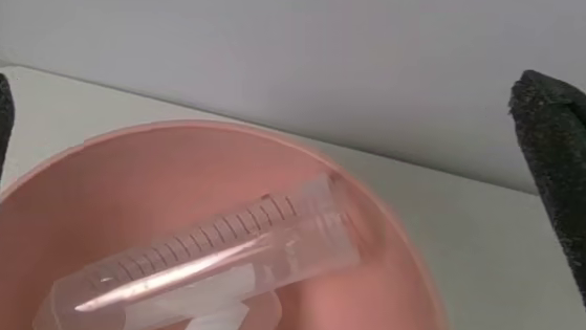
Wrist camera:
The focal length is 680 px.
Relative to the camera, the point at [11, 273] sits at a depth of 22.3 centimetres.
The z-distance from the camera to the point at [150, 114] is 34.2 centimetres.
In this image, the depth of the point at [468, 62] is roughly 28.2 centimetres.
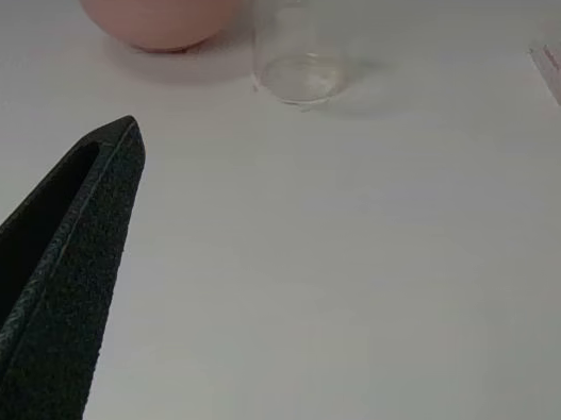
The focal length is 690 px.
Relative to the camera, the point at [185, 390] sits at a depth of 35.3 centimetres.
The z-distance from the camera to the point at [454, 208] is 43.5 centimetres.
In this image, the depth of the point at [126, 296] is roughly 39.7 centimetres.
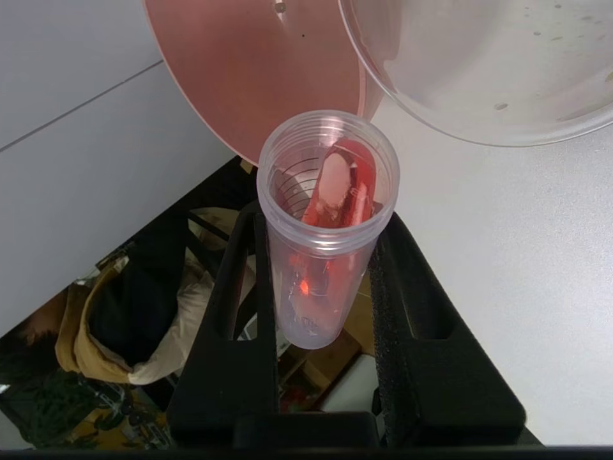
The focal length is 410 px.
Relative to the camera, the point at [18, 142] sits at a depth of 32.2 centimetres.
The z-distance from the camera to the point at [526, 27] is 18.7 centimetres.
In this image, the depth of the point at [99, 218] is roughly 53.8 centimetres.
